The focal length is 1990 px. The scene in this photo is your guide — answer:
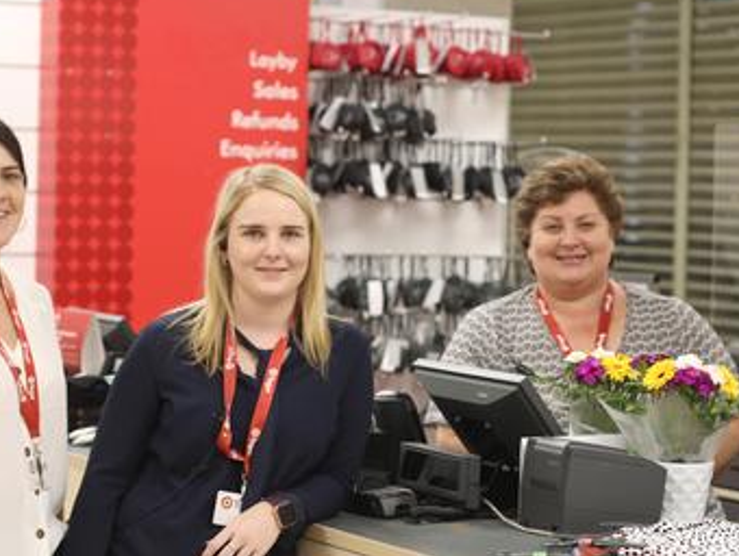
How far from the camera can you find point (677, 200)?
36.3 ft

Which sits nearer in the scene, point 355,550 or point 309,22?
point 355,550

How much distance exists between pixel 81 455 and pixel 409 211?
4.36 m

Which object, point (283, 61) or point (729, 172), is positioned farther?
point (729, 172)

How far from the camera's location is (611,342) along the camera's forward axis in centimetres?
445

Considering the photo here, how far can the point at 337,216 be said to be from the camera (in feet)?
29.0

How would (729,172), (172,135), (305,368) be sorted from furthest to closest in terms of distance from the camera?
(729,172) → (172,135) → (305,368)

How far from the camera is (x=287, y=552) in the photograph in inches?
146

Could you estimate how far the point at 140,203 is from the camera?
7.86 m

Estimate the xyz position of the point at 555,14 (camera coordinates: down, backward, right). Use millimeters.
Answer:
(-1416, -10697, 997)

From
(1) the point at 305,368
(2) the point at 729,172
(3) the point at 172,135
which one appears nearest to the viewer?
(1) the point at 305,368

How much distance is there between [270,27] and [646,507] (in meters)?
4.74

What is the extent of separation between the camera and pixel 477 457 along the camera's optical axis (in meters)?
4.04

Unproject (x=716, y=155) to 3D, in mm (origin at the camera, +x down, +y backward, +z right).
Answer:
(-643, -10434, 1816)

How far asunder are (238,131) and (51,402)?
477 centimetres

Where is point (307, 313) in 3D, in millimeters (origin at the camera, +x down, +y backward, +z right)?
(66, -3649, -114)

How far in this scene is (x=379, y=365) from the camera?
8736 millimetres

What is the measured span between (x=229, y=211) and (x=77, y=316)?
2182 mm

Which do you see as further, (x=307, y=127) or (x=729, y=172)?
(x=729, y=172)

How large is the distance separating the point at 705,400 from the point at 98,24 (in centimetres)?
451

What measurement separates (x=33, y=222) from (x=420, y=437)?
388cm

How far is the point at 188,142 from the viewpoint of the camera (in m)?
8.00

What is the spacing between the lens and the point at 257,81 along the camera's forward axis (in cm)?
817
